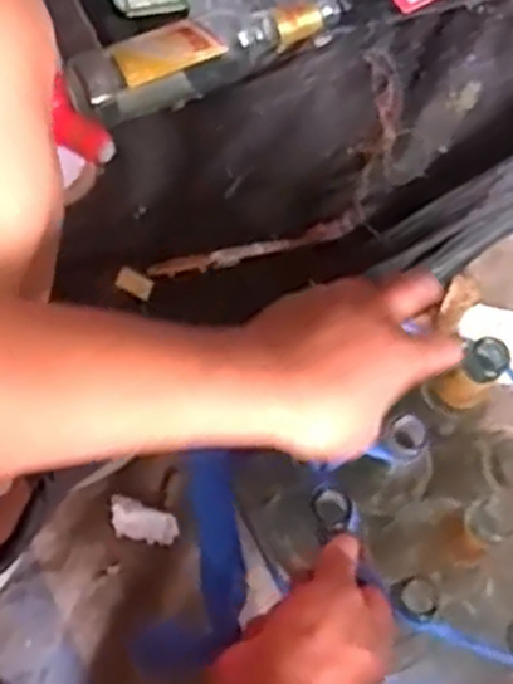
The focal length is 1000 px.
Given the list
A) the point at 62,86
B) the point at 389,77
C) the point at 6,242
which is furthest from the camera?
the point at 389,77

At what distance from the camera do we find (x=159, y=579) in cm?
83.6

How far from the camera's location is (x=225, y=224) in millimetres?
920

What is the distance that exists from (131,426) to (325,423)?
11.6cm

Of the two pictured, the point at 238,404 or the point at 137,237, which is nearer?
the point at 238,404

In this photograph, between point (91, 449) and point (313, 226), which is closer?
point (91, 449)

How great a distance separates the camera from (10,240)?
451 millimetres

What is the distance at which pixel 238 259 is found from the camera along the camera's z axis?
2.995ft

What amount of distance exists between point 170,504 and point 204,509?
0.145 metres

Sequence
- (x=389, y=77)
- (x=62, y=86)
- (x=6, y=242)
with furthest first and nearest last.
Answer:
1. (x=389, y=77)
2. (x=62, y=86)
3. (x=6, y=242)

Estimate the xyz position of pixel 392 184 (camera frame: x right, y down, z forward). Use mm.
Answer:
(124, -145, 933)

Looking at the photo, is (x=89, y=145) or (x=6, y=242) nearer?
(x=6, y=242)

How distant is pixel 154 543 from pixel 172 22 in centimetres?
48.5

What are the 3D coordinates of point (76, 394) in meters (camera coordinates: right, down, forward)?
(-0.078, 0.023, 0.429)

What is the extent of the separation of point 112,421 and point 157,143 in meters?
0.536

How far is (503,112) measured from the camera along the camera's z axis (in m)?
0.954

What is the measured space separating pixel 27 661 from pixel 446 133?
1.986 feet

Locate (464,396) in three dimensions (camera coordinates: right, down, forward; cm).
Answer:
(13.9, 3.7, 68.8)

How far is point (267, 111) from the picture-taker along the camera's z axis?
0.958 metres

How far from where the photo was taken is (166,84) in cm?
91.1

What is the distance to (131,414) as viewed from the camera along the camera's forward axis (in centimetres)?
45.3

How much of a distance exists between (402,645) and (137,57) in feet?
1.793

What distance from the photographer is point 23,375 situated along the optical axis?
16.21 inches
